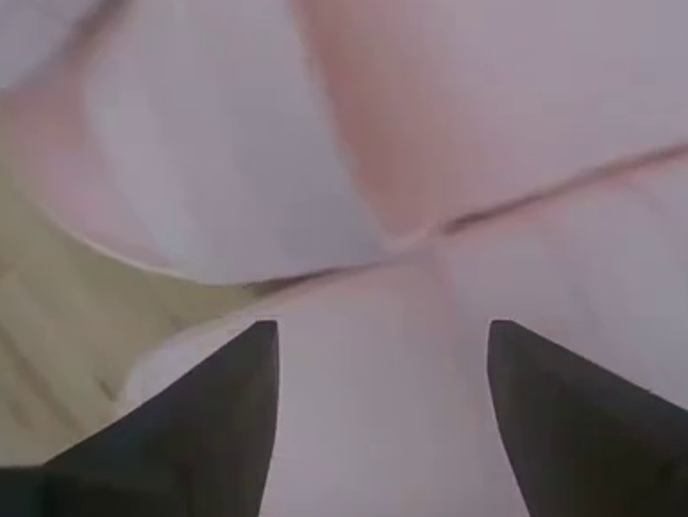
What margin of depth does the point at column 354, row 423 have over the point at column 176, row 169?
It's 2.8 cm farther away.
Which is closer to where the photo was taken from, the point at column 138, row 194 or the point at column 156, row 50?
the point at column 156, row 50
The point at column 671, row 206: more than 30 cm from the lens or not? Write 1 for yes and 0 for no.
0
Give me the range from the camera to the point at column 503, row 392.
The depth is 10.0 cm.
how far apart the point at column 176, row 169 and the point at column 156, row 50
My estimate is 2.9 cm.
